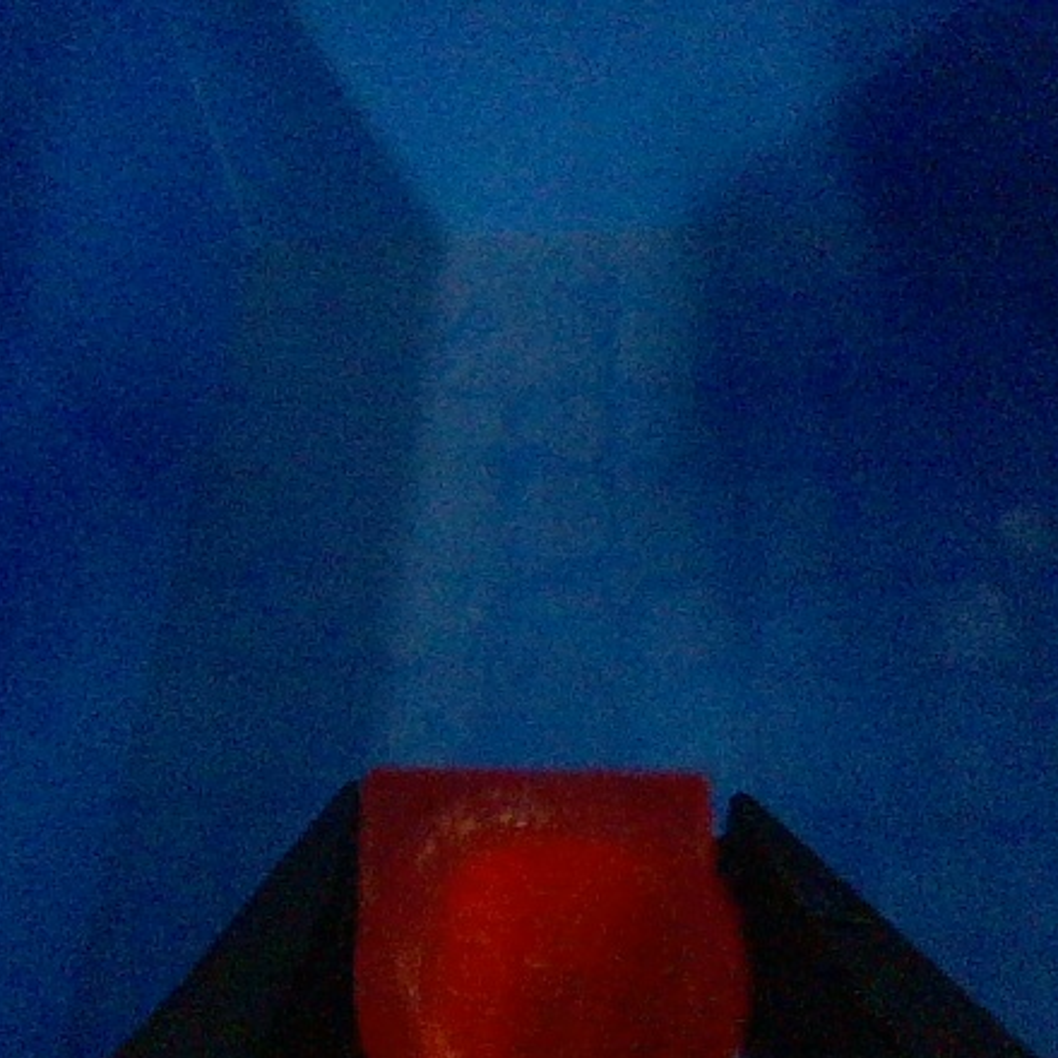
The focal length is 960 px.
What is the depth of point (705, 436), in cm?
26.2
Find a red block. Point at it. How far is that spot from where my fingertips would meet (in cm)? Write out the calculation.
Where the fingertips would meet: at (540, 810), depth ~ 10.1 cm
Red block: at (551, 967), depth ~ 7.5 cm
Ahead = object depth - fingertip depth = 7.5 - 10.1 = -2.6 cm
Right of the fingertips ~ -0.1 cm
Down from the fingertips ~ 0.7 cm
Total distance = sqrt(ahead**2 + right**2 + down**2) = sqrt((-2.6)**2 + (-0.1)**2 + 0.7**2) = 2.7 cm
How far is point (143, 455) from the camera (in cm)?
24.5
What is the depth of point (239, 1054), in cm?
6.5
